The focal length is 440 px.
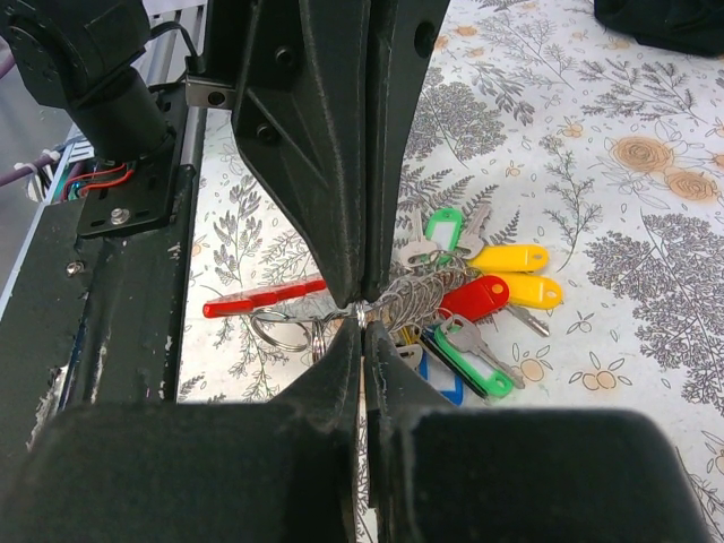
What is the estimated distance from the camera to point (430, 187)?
1.062ft

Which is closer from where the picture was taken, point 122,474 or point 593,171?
point 122,474

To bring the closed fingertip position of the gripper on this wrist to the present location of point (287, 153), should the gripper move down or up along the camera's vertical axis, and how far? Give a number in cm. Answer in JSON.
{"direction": "up", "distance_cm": 6.2}

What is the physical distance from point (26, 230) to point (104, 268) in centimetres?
9.7

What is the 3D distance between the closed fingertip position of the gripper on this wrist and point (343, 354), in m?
0.040

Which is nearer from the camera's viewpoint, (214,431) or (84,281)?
(214,431)

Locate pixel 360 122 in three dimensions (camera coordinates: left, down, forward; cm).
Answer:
(0.2, -4.4, 12.6)

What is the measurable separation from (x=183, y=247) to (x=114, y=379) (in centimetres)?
10.2

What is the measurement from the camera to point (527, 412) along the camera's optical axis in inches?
1.34

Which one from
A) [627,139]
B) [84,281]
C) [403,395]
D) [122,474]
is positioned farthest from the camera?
[627,139]

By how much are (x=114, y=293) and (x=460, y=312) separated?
0.752 ft

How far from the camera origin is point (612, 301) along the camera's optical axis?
9.91 inches

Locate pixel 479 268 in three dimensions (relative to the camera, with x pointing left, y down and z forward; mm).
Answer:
(-68, -5, 266)

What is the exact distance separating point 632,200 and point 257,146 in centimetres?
25.4

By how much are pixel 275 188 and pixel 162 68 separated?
0.417m

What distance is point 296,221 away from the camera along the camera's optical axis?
152mm

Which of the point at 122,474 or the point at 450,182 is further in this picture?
the point at 450,182

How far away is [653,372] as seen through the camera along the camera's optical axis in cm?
22.5

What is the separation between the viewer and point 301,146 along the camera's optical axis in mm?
142

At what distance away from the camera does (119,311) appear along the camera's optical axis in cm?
28.9

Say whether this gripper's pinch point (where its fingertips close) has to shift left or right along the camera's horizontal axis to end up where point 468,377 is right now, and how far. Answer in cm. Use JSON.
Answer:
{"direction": "right", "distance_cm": 5.3}

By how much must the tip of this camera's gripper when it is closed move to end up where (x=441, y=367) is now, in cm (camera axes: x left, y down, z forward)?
(-4.1, 3.0, 8.6)

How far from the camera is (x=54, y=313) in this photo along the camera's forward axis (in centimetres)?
29.1

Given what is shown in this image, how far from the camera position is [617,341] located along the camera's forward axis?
23.7 centimetres

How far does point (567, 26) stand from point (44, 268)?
50.9 cm

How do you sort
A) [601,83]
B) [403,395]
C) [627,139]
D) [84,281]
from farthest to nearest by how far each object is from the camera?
[601,83]
[627,139]
[84,281]
[403,395]

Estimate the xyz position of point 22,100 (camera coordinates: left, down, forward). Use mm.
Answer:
(375, -192, 477)
